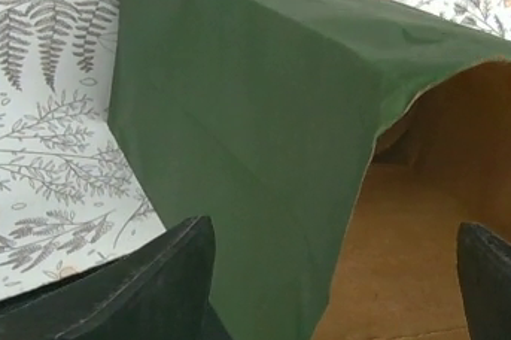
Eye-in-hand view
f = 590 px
Query: whats the distance to the green bag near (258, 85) from the gripper fingers
Result: approx. 2.7 inches
